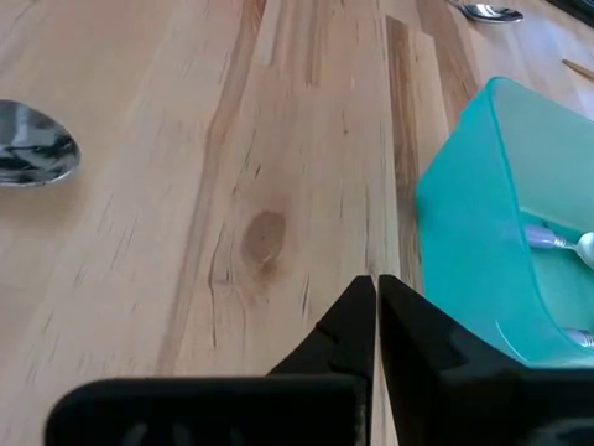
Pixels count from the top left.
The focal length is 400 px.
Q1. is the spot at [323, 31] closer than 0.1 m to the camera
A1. no

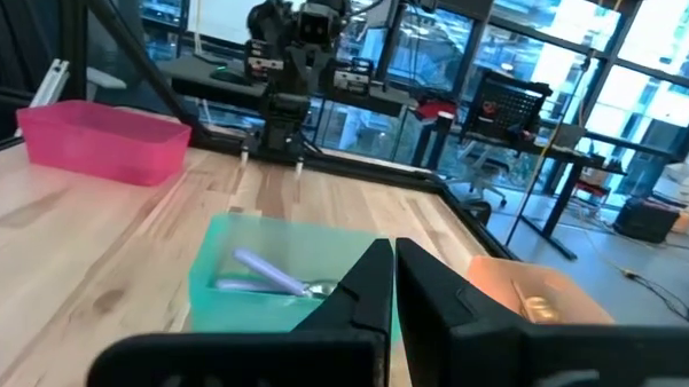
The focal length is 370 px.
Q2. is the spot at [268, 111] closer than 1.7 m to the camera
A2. yes

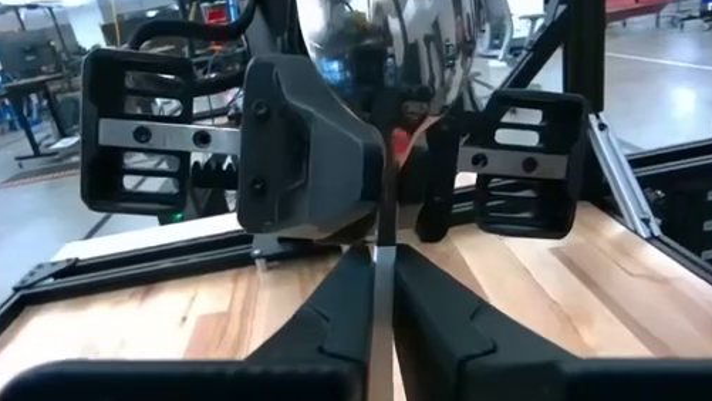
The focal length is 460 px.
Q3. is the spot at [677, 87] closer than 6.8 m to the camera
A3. yes

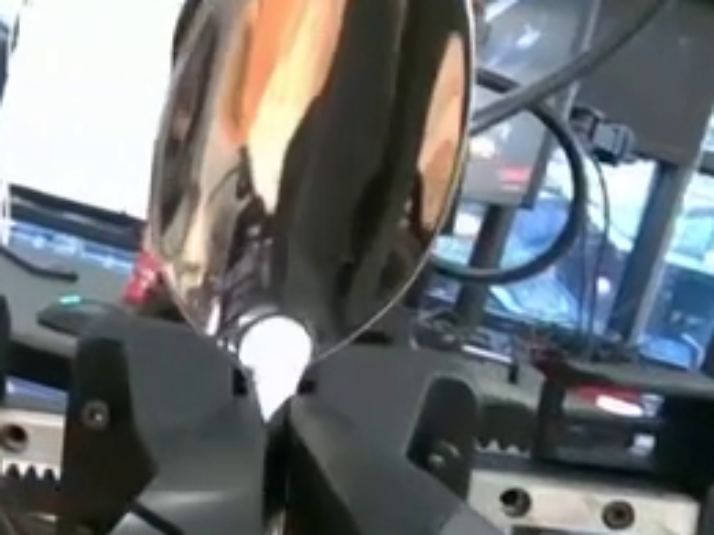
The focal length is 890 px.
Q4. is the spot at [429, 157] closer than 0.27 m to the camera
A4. yes

